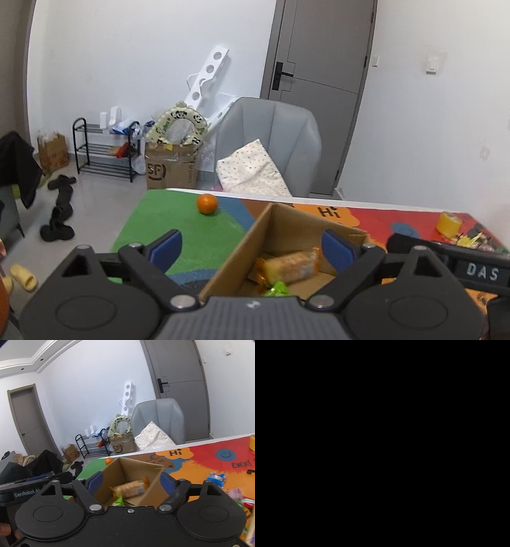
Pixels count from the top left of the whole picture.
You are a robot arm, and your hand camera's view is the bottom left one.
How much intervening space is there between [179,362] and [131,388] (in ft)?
2.918

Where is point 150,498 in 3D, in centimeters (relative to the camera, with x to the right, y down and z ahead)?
(3.9, 10.7, 22.1)

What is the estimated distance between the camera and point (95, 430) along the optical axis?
2.189 m

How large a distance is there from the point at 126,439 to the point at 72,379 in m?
1.576

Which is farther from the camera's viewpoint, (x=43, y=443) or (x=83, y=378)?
(x=43, y=443)

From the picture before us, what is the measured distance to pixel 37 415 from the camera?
2.139 meters

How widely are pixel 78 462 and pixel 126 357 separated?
2.089 m

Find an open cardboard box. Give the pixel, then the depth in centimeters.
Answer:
(137, 469), 33.9 centimeters

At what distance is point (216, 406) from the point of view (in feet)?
4.299

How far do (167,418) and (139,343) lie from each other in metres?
1.434

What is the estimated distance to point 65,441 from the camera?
2.563 metres

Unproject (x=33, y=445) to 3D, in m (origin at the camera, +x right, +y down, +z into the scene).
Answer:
(-2.154, -0.003, 1.986)

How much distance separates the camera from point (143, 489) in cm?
32.5

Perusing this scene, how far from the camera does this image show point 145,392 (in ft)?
5.812

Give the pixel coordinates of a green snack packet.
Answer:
(118, 501)

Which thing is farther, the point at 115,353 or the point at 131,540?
the point at 115,353

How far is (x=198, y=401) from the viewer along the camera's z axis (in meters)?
1.630

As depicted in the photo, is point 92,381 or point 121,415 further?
point 92,381

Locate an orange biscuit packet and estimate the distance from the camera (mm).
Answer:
(130, 488), 322 mm

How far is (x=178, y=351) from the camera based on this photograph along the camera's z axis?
131.3 cm
